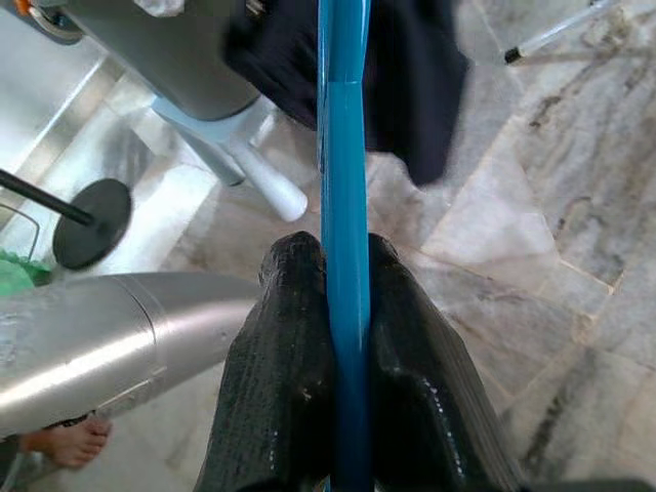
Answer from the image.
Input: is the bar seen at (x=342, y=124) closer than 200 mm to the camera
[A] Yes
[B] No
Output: A
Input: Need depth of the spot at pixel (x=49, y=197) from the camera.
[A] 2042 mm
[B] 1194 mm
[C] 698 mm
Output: B
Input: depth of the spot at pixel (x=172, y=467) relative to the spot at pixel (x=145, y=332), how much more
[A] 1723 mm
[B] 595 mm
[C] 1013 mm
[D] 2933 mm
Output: B
